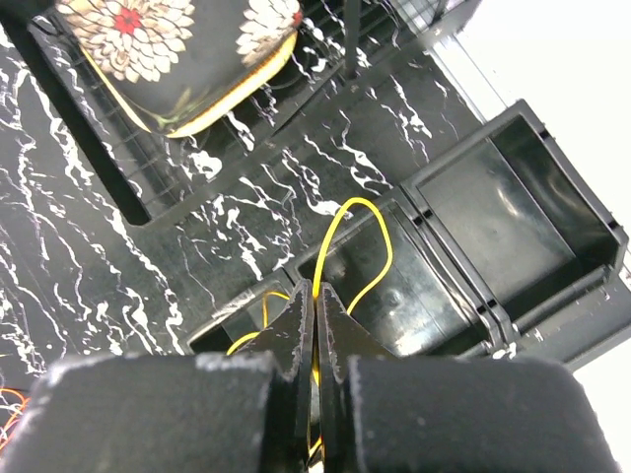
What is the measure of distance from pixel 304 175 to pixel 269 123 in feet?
0.225

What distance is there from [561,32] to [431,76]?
116 millimetres

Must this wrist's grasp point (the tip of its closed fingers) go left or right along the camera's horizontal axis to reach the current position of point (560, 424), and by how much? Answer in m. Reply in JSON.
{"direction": "right", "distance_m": 0.021}

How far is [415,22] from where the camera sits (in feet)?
1.296

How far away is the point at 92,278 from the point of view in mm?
442

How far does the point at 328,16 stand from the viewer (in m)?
0.406

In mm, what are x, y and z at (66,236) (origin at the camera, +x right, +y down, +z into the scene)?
(-295, -4, 446)

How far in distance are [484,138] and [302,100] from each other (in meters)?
0.191

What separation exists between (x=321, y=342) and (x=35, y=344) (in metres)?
0.503

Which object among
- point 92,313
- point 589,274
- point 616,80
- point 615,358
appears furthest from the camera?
point 92,313

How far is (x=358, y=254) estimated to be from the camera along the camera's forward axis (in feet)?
1.316

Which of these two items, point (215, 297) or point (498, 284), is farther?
point (215, 297)

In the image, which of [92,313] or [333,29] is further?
[92,313]

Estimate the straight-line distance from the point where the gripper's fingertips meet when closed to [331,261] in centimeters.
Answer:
25.6

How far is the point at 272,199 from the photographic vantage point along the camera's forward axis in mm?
415

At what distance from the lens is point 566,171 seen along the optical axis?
0.999ft

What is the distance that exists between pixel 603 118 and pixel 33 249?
0.611 metres

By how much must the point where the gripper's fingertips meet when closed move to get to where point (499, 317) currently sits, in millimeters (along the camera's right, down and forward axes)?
(147, 43, 161)

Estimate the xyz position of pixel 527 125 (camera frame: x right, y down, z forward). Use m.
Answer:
(0.169, -0.093, 0.310)

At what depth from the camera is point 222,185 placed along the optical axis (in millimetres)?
393

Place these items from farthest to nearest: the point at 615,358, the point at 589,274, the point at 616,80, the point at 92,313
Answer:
the point at 92,313, the point at 615,358, the point at 589,274, the point at 616,80

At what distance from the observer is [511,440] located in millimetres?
30

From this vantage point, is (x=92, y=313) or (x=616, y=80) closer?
(x=616, y=80)

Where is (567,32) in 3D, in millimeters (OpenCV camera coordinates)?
(202, -170, 311)

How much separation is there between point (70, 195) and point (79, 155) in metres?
0.048

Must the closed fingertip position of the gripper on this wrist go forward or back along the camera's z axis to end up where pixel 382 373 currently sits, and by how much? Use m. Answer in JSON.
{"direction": "back", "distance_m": 0.116}

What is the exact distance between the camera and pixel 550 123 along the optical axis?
397mm
